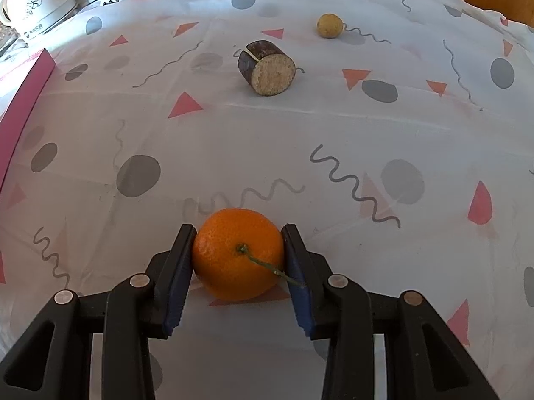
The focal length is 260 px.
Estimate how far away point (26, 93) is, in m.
0.210
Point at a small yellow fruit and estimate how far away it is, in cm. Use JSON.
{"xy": [329, 25], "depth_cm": 21.5}
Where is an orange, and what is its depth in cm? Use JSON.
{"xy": [238, 255], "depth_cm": 9.4}
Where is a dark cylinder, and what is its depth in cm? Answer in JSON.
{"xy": [266, 68], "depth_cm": 16.7}
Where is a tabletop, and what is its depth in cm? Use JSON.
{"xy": [328, 142], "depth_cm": 15.7}
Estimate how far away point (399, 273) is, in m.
0.104
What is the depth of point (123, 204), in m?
0.145
